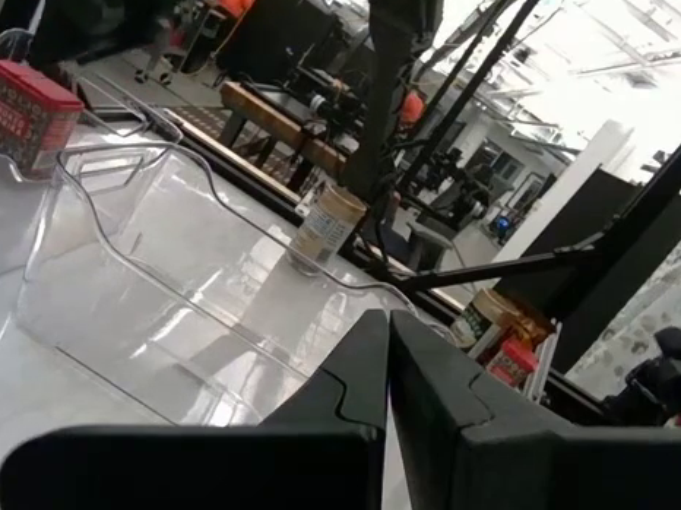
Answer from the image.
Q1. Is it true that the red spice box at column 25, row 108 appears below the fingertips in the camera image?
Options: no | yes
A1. no

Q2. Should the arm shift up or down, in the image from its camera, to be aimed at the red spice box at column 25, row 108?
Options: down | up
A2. up

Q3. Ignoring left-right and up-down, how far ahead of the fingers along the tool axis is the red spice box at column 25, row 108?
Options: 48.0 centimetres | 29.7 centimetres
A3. 29.7 centimetres

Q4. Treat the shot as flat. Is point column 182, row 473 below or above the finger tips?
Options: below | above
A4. below

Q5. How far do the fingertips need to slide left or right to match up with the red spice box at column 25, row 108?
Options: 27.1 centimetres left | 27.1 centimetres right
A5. 27.1 centimetres left

